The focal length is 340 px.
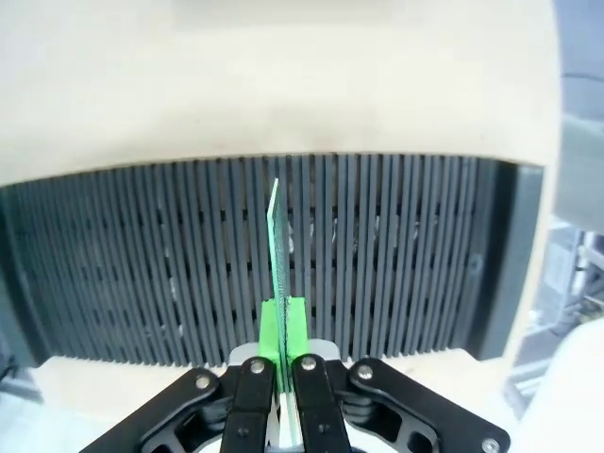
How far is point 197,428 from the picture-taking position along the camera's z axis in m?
0.091

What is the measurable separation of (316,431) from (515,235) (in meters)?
0.231

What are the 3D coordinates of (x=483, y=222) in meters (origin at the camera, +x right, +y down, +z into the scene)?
(0.144, -0.011, 0.249)

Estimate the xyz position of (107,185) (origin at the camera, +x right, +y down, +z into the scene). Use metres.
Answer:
(-0.147, -0.037, 0.224)

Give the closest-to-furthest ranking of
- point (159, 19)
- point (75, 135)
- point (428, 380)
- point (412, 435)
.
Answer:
1. point (412, 435)
2. point (159, 19)
3. point (75, 135)
4. point (428, 380)

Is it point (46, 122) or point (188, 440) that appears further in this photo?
point (46, 122)

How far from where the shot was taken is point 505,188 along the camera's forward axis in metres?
0.230

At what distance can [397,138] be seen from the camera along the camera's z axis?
0.246 meters

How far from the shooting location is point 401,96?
0.235 m

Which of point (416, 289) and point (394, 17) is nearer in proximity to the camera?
point (394, 17)

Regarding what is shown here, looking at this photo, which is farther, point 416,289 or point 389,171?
point 416,289

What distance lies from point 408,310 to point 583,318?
1.786 metres

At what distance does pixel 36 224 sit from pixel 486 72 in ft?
1.304

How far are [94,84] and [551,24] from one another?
1.327 ft

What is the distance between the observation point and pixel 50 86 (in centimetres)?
21.0

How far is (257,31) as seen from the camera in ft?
0.702

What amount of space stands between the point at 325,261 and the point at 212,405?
0.570 feet

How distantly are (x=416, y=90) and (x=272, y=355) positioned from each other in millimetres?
217

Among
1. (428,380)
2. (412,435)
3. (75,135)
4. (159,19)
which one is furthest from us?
(428,380)

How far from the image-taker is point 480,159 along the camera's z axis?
0.766ft

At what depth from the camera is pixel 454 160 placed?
234mm

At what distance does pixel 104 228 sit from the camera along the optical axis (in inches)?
9.29

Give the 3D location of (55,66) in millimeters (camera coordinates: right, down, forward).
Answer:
(-208, -141, 205)
